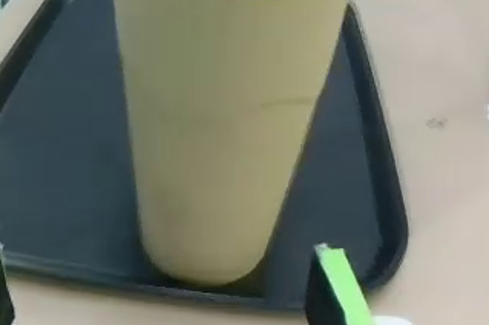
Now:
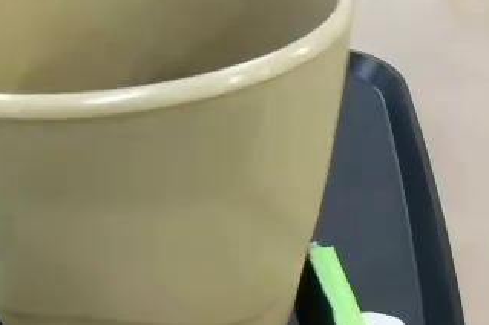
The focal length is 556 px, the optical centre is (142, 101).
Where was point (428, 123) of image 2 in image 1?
[372, 40]
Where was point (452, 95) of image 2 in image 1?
[392, 23]
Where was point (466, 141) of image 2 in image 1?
[401, 56]
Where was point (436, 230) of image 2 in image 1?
[377, 108]
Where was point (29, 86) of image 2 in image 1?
out of view
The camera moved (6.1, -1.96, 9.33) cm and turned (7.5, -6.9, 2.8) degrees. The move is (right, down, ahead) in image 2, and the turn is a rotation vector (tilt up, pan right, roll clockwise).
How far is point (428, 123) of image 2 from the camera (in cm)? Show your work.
Match in image 1: (372, 40)
Lens distortion: too large to triangulate
Depth by eye ≈ 32.1 cm
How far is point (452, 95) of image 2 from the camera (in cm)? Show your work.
Match in image 1: (392, 23)
Lens distortion: too large to triangulate
Depth by eye ≈ 34.3 cm
